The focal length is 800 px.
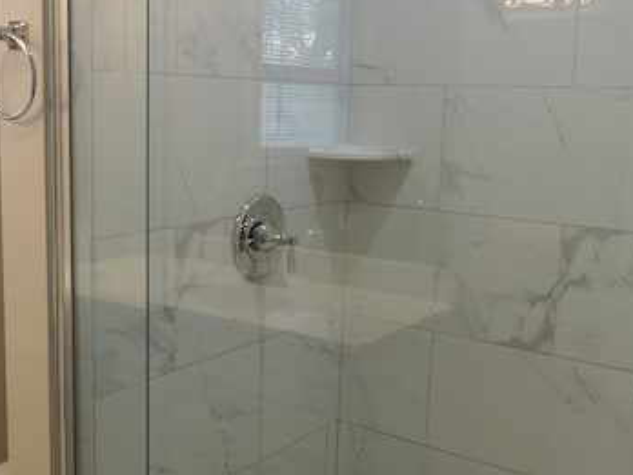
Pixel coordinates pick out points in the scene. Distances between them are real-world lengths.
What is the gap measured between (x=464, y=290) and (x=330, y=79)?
24.6 inches

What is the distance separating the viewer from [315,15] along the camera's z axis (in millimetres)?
1951

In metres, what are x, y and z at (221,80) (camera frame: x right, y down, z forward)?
(-0.21, -0.34, 1.73)

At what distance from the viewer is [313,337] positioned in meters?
2.12

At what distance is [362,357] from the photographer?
7.11ft

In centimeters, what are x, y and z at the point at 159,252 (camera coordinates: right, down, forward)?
(-33, 3, 164)

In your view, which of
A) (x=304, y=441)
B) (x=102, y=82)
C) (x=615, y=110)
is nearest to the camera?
(x=102, y=82)

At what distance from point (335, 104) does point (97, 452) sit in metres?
1.02

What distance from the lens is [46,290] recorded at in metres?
1.50

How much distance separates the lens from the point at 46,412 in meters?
1.56

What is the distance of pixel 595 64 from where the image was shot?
1780 mm

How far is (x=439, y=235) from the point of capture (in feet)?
6.61

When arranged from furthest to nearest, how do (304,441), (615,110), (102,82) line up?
(304,441) → (615,110) → (102,82)

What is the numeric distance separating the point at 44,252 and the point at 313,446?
3.28 ft

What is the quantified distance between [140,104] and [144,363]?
535mm

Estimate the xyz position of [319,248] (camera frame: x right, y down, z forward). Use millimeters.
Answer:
(5, 28, 2072)

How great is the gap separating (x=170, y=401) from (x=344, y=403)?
0.63 metres

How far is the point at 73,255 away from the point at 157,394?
0.37 meters

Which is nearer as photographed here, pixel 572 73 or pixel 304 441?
pixel 572 73

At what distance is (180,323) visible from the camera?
172 centimetres

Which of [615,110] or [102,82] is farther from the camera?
[615,110]

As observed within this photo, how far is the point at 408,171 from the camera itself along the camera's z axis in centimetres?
204
